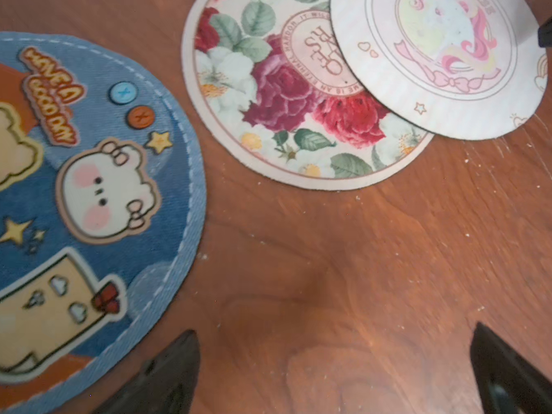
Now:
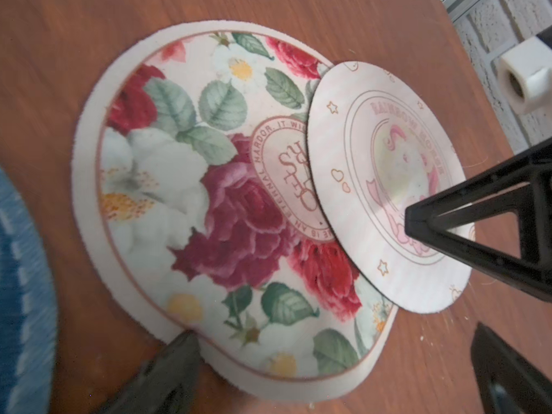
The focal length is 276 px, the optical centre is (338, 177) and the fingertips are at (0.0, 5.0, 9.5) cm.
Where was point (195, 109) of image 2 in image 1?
[240, 28]
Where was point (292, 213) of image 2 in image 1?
[318, 80]
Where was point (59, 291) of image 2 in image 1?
[196, 132]
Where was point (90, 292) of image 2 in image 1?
[204, 132]
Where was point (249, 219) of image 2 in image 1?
[283, 92]
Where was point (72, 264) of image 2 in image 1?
[197, 121]
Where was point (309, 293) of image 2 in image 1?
[328, 133]
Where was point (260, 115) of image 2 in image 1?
[285, 16]
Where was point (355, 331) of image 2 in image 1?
[372, 154]
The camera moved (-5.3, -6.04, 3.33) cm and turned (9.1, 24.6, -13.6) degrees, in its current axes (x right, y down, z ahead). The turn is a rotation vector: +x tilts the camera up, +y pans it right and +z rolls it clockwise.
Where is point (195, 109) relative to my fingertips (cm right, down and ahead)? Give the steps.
Match in image 1: (240, 28)
Lens distortion: small
Without the rotation = (240, 28) rotated by (-9.1, -24.6, 13.6) degrees = (135, 15)
Disparity in y = 15 - 109 = -94 px
Pixels from centre = 15 - 177 = -162 px
Depth = (focal length · move down - pixels from centre · move ahead) / disparity = (276 · (-6.04) - (-162) · 3.33) / (-94) = (-1667.04 - (-539.46)) / (-94) = -1127.58 / (-94) = 12.0 cm
Right of the camera ≈ -6.2 cm
Down from the camera ≈ -2.8 cm
Offset = (right, down, depth) - fingertips = (-6.2, -2.8, 12.0) - (0.0, 5.0, 9.5) = (-6.2, -7.8, 2.5) cm
Is that point where the fingertips would close? no
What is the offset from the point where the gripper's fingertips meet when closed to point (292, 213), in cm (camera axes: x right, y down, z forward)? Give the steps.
Match in image 1: (318, 80)
Lens distortion: small, but non-square pixels can throw off triangulation
Estimated depth ≈ 14.0 cm
Right of the camera = (x - centre x) · depth / focal length = (292 - 338) · 14.0 / 276 = -2.3 cm
Down from the camera = (y - centre y) · depth / focal length = (213 - 177) · 14.0 / 276 = 1.8 cm
Offset = (right, down, depth) - fingertips = (-2.3, 1.8, 14.0) - (0.0, 5.0, 9.5) = (-2.3, -3.2, 4.5) cm
Is that point where the fingertips would close? no
